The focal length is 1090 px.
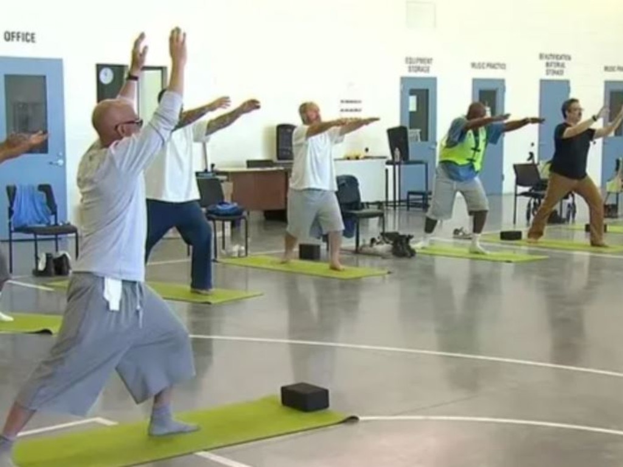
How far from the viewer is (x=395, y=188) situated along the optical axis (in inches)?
720

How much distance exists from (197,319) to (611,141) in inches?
641

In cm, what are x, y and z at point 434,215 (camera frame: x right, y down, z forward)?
(134, -20, 1184)

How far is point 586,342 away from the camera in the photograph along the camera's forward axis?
7078 mm

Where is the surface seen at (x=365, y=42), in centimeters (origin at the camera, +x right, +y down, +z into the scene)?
(89, -313, 1778)

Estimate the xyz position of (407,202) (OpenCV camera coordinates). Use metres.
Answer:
(1.62, -0.52, 18.30)

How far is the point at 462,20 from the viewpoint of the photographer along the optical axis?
1934 cm

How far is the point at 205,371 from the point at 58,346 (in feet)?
6.52

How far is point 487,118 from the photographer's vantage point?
1098 cm

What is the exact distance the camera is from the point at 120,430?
16.4 ft

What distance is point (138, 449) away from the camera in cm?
466

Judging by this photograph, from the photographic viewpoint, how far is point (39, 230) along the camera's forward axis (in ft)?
34.6

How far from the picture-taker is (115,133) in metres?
4.39

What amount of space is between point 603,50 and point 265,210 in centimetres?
943

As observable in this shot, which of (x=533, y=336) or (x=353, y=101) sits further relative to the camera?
(x=353, y=101)

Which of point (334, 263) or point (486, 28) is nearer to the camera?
point (334, 263)

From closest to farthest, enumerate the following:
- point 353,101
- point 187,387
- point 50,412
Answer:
point 50,412 → point 187,387 → point 353,101

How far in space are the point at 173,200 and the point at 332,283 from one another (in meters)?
2.05

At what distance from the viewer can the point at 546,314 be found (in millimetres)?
8180

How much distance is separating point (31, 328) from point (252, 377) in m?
2.15

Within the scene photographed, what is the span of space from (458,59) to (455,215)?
391cm

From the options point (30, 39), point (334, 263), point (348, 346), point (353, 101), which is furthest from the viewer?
point (353, 101)

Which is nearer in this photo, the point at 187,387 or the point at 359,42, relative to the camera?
the point at 187,387
